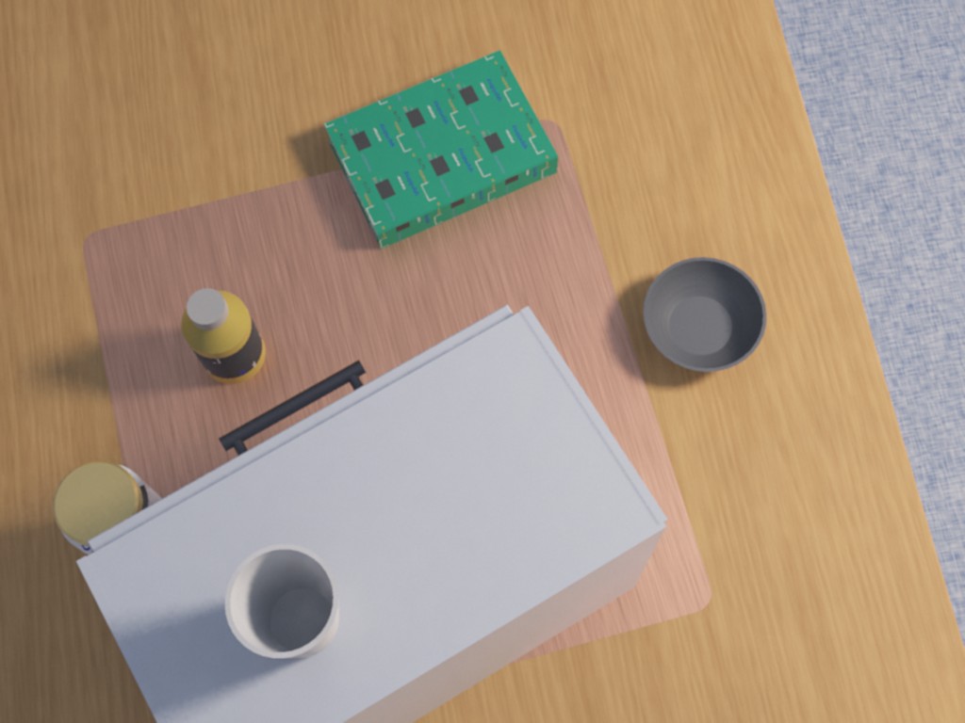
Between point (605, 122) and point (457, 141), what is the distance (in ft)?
0.461

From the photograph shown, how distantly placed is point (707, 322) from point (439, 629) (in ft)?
1.406

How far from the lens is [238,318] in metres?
1.079

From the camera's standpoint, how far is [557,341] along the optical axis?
116.1cm

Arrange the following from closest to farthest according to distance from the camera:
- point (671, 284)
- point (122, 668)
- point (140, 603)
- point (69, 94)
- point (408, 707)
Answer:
point (140, 603)
point (408, 707)
point (122, 668)
point (671, 284)
point (69, 94)

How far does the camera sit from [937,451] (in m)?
1.882

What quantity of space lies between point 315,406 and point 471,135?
27.4cm

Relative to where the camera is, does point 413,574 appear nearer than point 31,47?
Yes

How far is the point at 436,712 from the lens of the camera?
3.490 ft

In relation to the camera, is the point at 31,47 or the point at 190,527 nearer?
the point at 190,527

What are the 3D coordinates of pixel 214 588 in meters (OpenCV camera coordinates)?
(-0.170, 0.144, 0.862)

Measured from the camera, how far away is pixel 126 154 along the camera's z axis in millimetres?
1226

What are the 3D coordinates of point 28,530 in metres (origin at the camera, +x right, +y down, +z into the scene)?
(-0.373, 0.139, 1.117)

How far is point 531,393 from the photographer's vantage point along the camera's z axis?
90.0cm

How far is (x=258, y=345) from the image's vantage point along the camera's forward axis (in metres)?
1.132

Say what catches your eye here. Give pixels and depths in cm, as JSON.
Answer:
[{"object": "cup", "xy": [283, 602], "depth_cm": 85.4}, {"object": "book", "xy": [441, 149], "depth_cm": 118.6}]

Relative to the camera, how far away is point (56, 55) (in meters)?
1.261

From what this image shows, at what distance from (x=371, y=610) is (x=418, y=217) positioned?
1.379 ft
